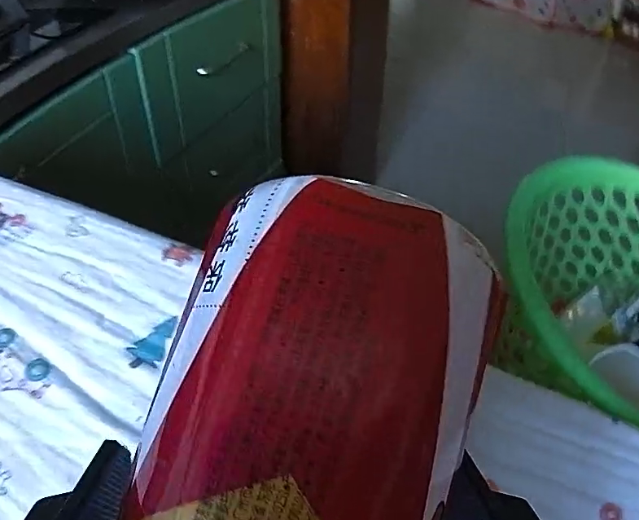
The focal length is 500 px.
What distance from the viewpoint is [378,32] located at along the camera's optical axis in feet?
3.594

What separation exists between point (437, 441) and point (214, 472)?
1.63 inches

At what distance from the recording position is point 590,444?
0.593 ft

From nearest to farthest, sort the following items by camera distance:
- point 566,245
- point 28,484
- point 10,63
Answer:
point 28,484 → point 566,245 → point 10,63

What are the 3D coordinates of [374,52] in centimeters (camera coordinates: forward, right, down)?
(111.2, 13.3, -48.9)

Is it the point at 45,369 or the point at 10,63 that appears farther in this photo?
the point at 10,63

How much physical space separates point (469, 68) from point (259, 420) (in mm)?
2597

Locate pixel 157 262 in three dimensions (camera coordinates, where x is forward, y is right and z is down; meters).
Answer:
(0.248, -0.082, 0.000)

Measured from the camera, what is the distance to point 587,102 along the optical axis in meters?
2.230

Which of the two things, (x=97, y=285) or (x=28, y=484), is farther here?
(x=97, y=285)

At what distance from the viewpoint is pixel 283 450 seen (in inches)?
3.21

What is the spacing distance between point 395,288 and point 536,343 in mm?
193

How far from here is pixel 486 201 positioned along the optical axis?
1565 millimetres

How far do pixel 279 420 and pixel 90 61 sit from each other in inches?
24.52

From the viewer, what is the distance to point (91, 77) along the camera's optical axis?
1.866 feet

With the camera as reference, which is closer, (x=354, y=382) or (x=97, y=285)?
(x=354, y=382)

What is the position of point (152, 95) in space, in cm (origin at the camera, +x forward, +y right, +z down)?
(68.5, -24.0, -24.7)

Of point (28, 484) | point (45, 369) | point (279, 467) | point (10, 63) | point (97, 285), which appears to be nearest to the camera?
point (279, 467)

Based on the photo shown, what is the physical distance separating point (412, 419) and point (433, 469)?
0.012 meters

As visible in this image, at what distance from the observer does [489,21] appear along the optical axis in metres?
3.007

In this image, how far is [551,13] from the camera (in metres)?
3.046

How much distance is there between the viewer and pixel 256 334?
0.294ft

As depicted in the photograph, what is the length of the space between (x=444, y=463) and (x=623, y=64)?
3707mm
